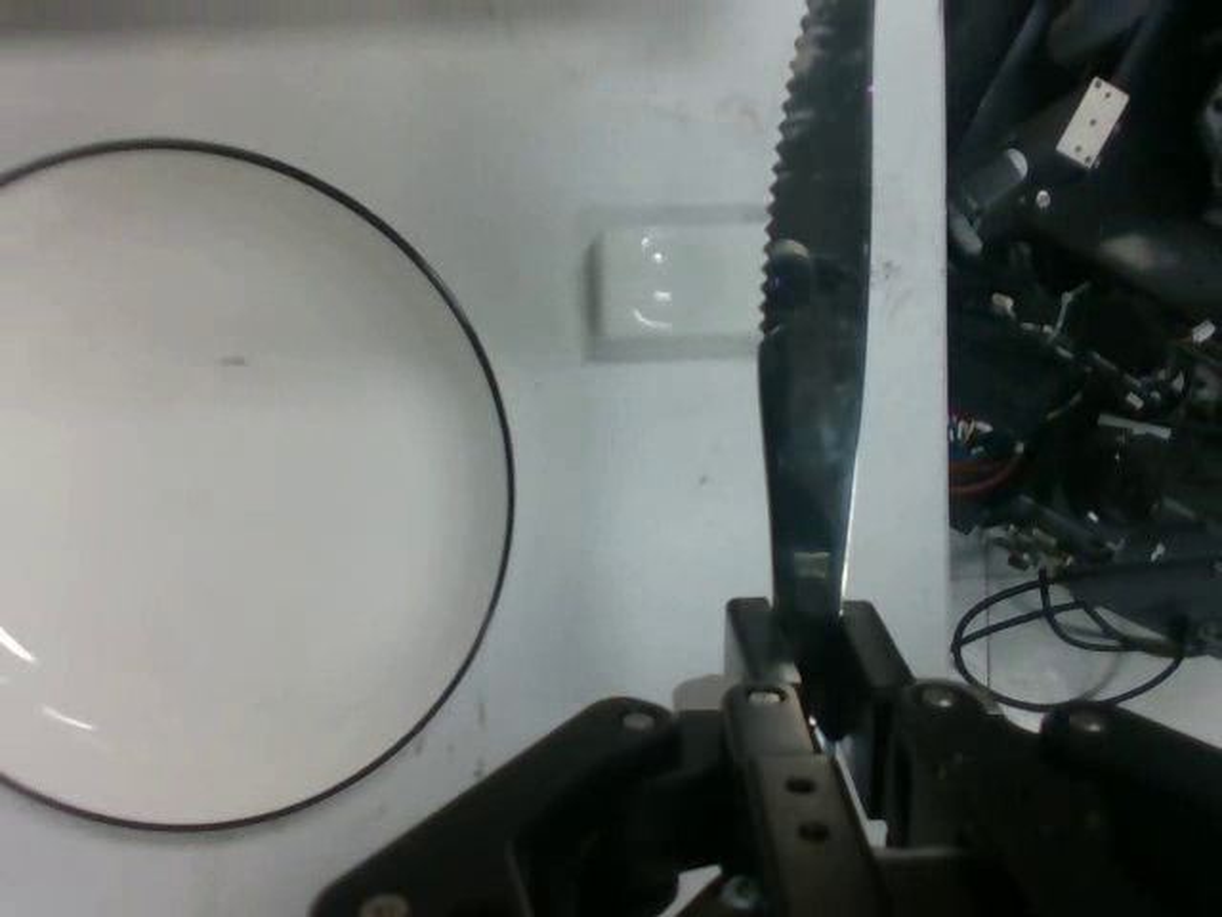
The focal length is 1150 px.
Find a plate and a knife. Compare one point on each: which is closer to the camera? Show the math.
Plate: pixel (212, 478), depth ≈ 31.9 cm
Knife: pixel (820, 327), depth ≈ 17.0 cm
Compare the depths: 17.0 < 31.9
Closer: knife
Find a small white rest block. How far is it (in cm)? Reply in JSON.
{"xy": [669, 287], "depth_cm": 31.2}
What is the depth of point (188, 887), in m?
0.328
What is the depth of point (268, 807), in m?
0.317
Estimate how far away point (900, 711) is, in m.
0.137
